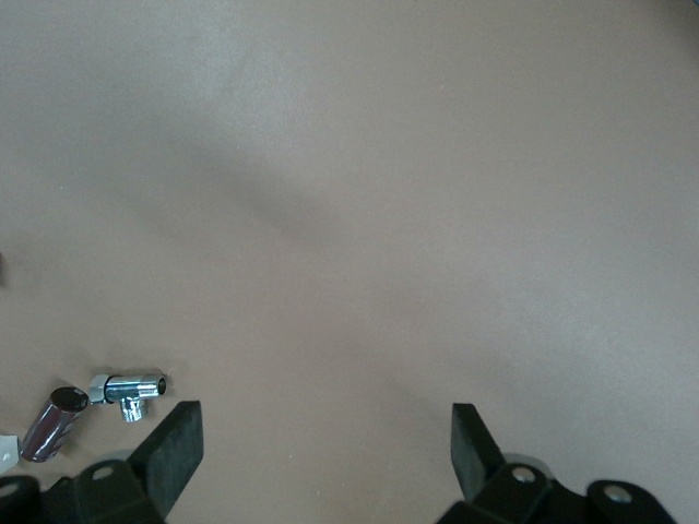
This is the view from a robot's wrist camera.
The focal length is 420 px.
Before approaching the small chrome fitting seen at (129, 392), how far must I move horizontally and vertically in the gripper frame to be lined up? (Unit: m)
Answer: Left 0.178m, down 0.060m
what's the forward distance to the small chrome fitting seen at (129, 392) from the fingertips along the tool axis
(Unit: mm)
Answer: 183mm
